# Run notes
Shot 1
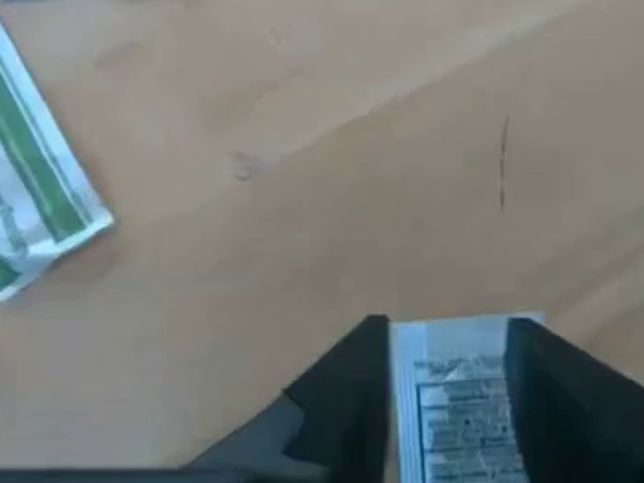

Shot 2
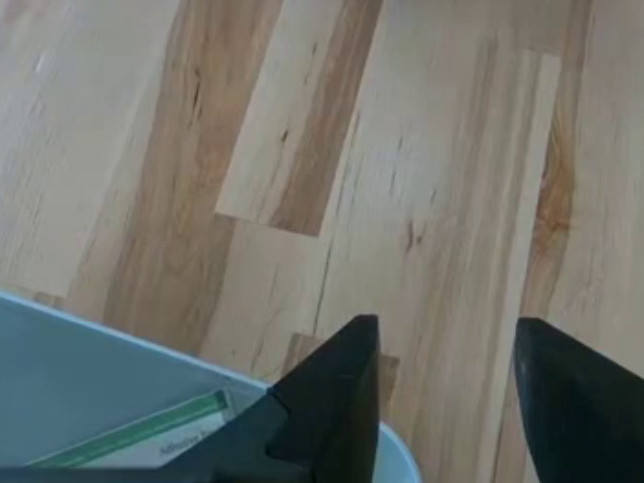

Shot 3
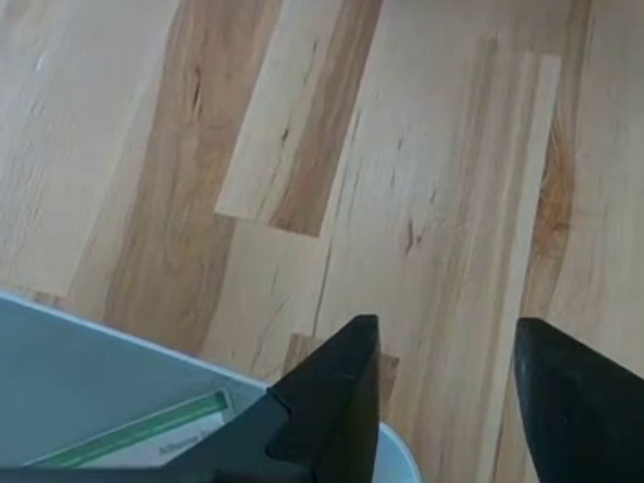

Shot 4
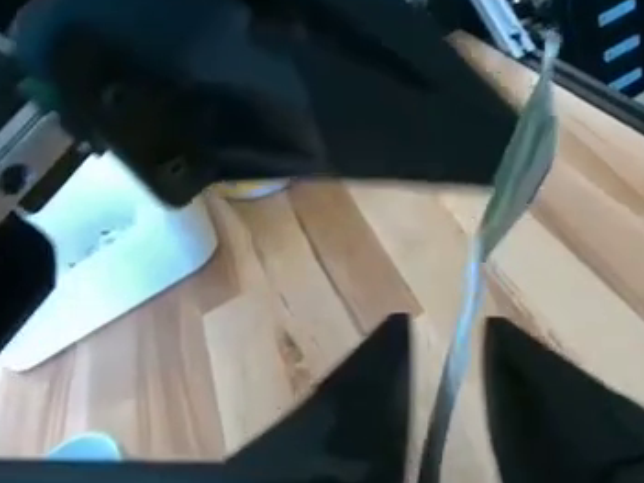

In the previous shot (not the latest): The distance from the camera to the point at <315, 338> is 24 centimetres.
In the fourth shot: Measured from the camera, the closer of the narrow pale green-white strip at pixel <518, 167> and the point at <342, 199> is the narrow pale green-white strip at pixel <518, 167>.
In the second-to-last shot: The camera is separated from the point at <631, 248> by 24 centimetres.
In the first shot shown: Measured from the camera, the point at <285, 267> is 13 centimetres away.
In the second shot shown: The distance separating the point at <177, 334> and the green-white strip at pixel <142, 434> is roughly 4 centimetres.
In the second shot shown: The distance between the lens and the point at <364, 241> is 25 centimetres.
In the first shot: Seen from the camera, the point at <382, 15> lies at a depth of 14 centimetres.
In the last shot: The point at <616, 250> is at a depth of 31 centimetres.
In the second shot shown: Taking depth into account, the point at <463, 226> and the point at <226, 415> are 12 centimetres apart.
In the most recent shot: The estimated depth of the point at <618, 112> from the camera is 38 centimetres.
